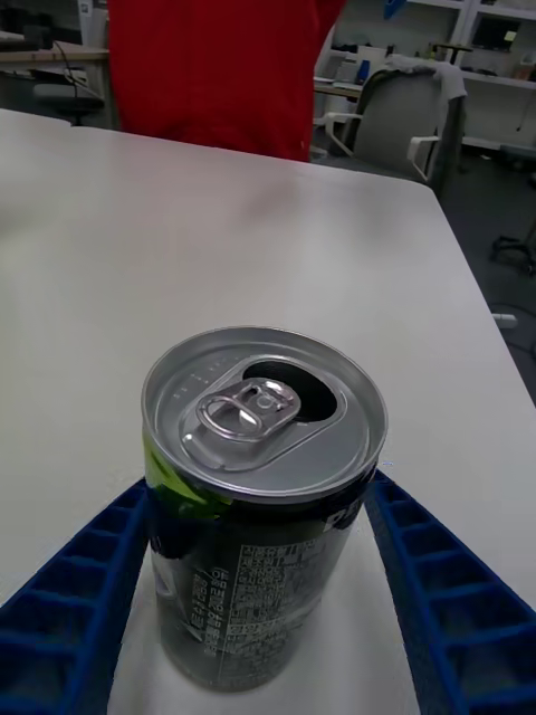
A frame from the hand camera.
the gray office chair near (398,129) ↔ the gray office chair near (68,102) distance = 82.3 inches.
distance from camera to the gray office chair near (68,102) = 110.6 inches.
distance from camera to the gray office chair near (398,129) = 88.3 inches.
